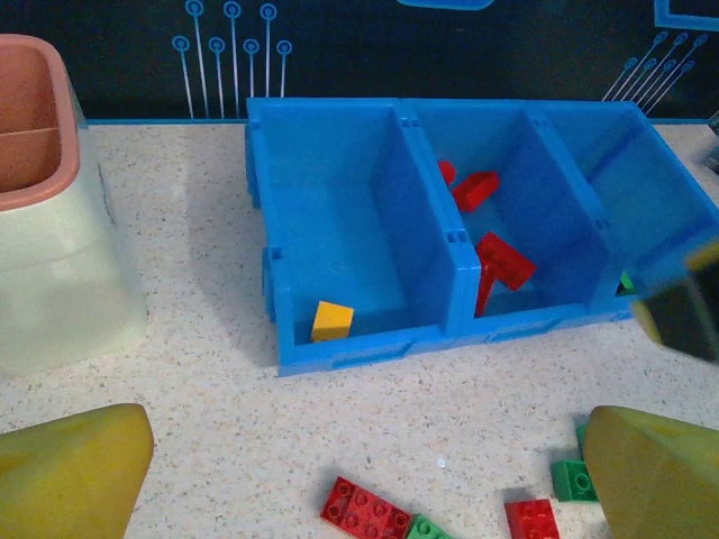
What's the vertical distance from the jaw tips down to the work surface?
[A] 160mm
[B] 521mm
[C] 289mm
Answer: C
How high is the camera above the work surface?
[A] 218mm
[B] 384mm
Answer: B
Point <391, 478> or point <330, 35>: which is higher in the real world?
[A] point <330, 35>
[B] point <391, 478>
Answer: A
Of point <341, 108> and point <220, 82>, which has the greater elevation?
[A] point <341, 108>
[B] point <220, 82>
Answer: A
